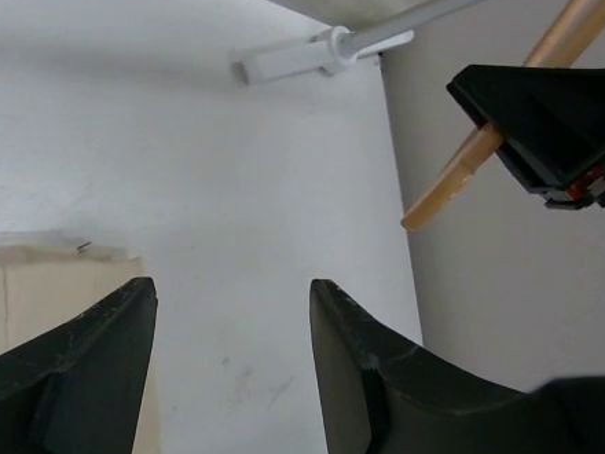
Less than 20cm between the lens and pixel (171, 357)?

no

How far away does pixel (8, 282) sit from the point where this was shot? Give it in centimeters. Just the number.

34.9

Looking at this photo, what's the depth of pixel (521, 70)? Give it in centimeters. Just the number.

29.6

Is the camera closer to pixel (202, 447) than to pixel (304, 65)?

yes

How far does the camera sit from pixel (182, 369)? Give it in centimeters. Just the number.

48.7

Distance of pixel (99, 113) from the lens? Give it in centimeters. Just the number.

47.1

